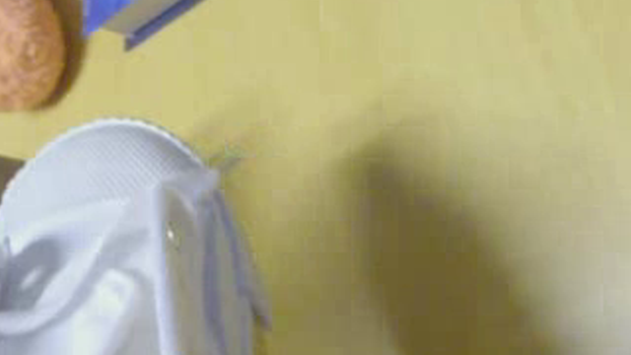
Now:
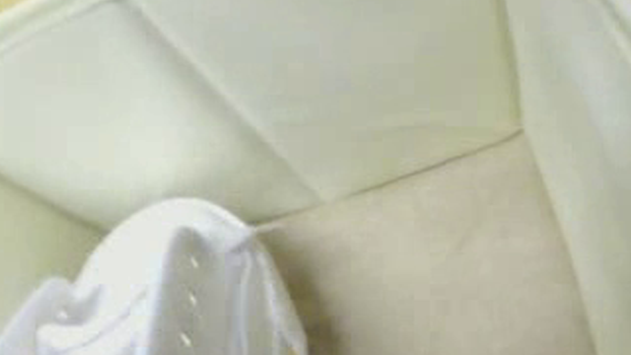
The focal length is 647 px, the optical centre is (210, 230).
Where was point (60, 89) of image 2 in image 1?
out of view
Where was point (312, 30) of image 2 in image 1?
out of view
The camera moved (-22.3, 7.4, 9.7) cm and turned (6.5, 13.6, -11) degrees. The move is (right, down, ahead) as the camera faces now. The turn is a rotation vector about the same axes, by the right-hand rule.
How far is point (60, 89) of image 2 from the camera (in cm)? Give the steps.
Same point in image 1: out of view, so can't triangulate
Depth: about 20.8 cm
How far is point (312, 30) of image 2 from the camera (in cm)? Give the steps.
Same point in image 1: out of view, so can't triangulate
Depth: about 18.8 cm
